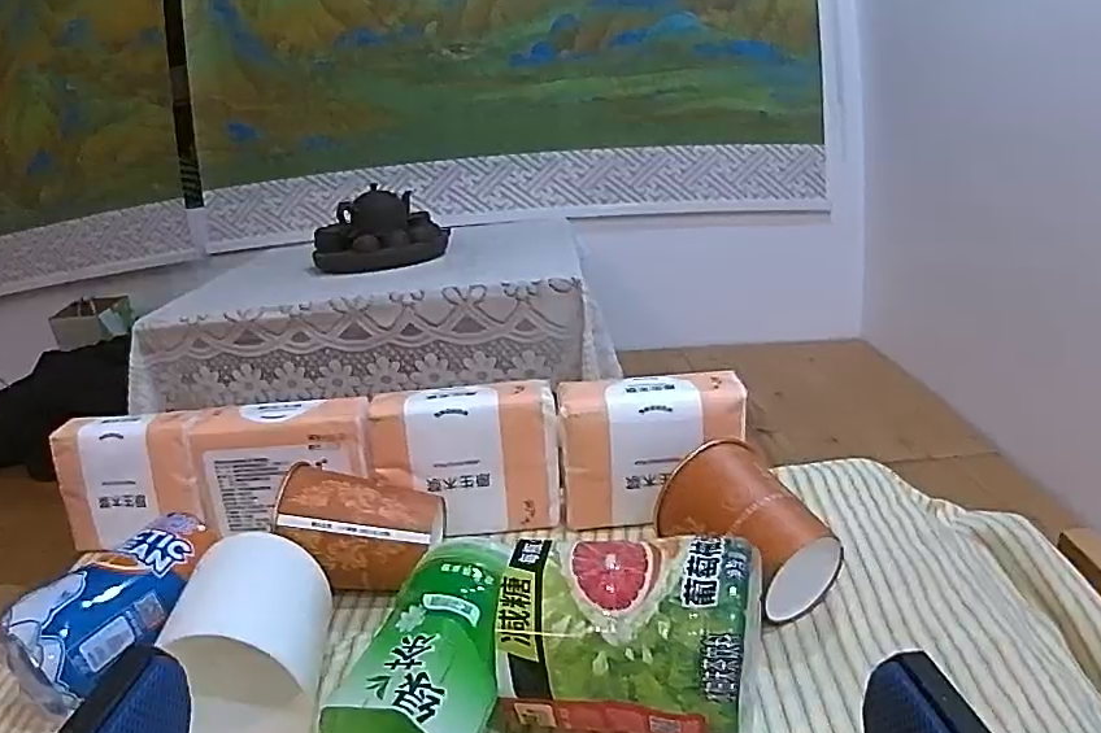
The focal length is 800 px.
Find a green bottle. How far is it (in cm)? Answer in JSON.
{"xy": [400, 731], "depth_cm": 26.5}
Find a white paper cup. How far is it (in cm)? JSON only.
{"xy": [248, 624], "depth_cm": 29.7}
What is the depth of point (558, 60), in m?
1.633
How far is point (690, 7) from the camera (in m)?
1.580
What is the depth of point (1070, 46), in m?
0.857
